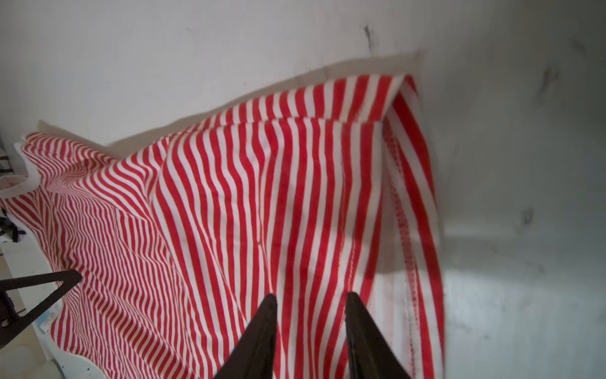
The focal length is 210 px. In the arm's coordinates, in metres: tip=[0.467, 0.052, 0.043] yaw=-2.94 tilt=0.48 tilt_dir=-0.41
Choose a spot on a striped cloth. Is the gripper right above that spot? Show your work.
Striped cloth: pixel (282, 200)
Spot straight below the gripper: (324, 274)
Error right in the picture ≈ -0.024 m
Error up in the picture ≈ 0.037 m
Picture right, in the arm's axes = (cos(yaw), sin(yaw)) = (cos(-2.94), sin(-2.94)) = (-0.980, -0.200)
Picture up, in the arm's axes = (-sin(yaw), cos(yaw)) = (0.200, -0.980)
Move = error right * picture right + error up * picture up = -0.024 * (-0.980, -0.200) + 0.037 * (0.200, -0.980) = (0.031, -0.031) m
Goal = tip + move = (0.467, 0.052) + (0.031, -0.031) = (0.498, 0.021) m
Length of the move = sqrt(0.031^2 + (-0.031)^2) = 0.044 m
Lined up (within 0.02 m)? 0.044 >= 0.02, so no
